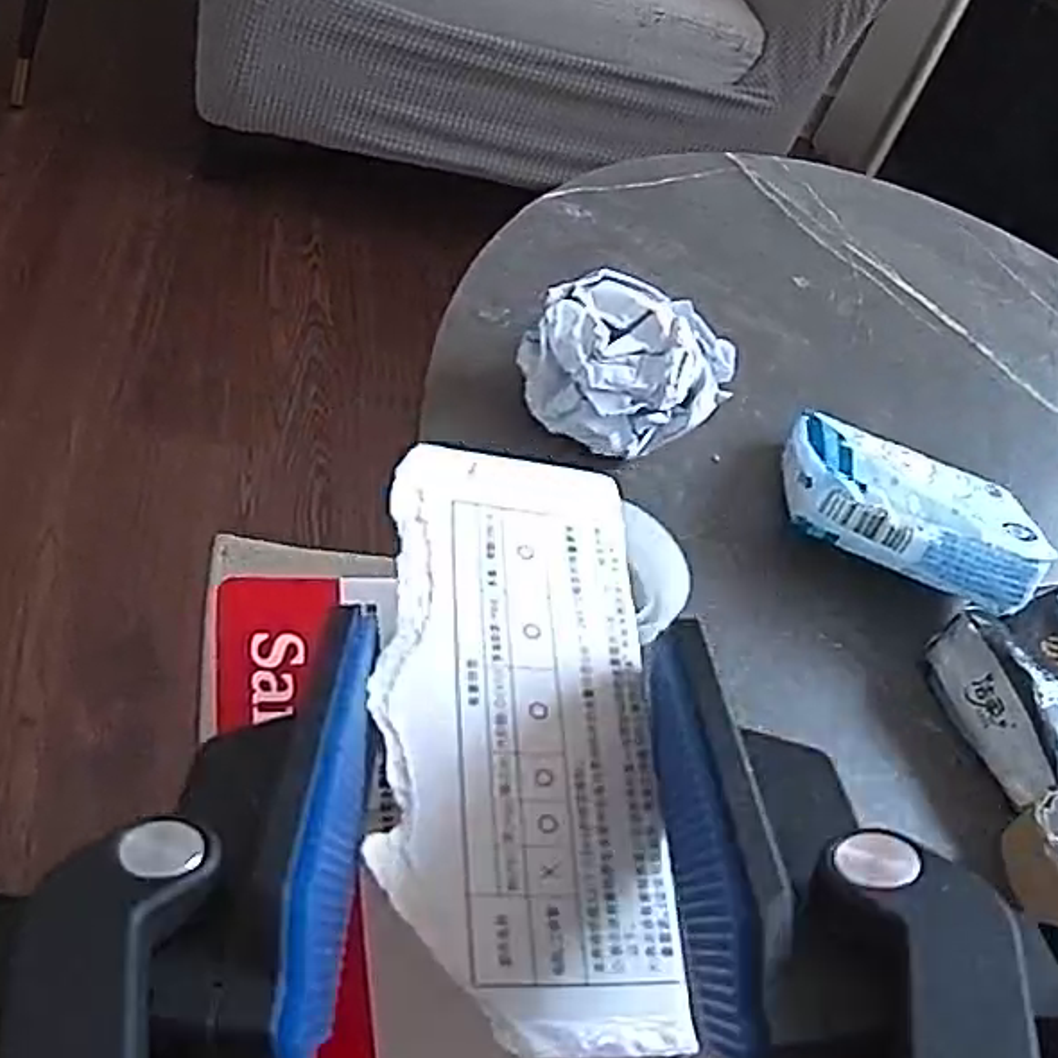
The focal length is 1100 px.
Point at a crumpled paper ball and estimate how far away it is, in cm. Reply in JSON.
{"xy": [628, 361], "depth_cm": 27.5}
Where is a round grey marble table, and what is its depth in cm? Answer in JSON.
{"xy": [881, 253], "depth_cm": 44.8}
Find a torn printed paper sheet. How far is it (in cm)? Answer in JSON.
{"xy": [540, 759], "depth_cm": 11.0}
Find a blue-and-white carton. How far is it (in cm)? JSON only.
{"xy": [910, 517], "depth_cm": 27.3}
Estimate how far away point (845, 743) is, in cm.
24.2
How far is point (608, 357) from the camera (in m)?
0.274
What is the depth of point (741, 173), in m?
0.460
